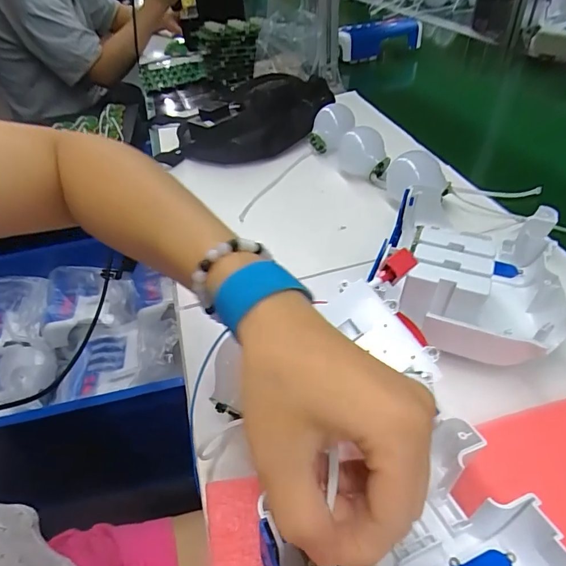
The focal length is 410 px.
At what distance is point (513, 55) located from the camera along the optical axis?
912mm

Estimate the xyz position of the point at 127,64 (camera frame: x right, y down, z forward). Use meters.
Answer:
(-0.501, -0.693, 1.339)

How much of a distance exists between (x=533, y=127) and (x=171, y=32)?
3.907 ft

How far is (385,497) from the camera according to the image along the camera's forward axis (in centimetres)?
14.0

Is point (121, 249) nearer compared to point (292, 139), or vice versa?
point (121, 249)

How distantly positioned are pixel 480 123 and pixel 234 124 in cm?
74.3

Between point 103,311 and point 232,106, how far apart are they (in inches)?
16.84

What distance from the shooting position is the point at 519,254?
1.279 ft

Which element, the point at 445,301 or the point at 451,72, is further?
the point at 451,72

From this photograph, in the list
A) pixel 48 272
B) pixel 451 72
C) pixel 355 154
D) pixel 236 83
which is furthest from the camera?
pixel 451 72

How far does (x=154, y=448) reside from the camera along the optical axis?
62.9cm

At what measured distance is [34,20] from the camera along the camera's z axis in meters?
1.134

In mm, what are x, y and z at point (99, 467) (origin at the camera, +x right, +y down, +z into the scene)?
(-307, 309, 651)

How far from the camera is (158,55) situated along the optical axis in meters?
1.305

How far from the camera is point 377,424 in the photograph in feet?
0.457

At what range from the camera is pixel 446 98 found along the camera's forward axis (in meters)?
1.068

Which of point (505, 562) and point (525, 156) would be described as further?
point (525, 156)

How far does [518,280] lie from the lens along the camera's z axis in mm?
375

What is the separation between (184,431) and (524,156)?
955 millimetres

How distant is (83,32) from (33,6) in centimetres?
12.5

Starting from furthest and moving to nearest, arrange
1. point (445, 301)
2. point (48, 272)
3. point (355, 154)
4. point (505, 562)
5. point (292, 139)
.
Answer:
1. point (48, 272)
2. point (292, 139)
3. point (355, 154)
4. point (445, 301)
5. point (505, 562)

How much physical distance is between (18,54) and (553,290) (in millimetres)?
1532

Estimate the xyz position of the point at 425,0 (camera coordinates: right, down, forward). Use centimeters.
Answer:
(41.2, -81.8, 127.0)
